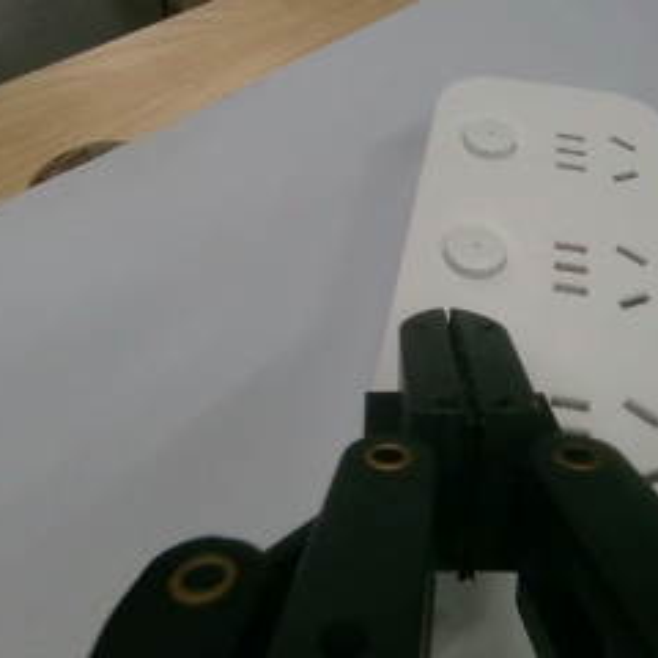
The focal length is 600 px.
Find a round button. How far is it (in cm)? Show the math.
Pixel: (472, 245)
Opposite edges: (445, 252), (505, 252)
Size in the image = 505 - 445 = 60 px
Physical size: about 1.4 cm
Depth = focal length * physical size / size in the image = 600 * 1.4 / 60 = 14.0 cm
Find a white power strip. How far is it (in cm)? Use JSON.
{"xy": [546, 239], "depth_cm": 14.1}
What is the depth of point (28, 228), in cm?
17.9
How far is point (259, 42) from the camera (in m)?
0.27
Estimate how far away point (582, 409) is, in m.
0.12
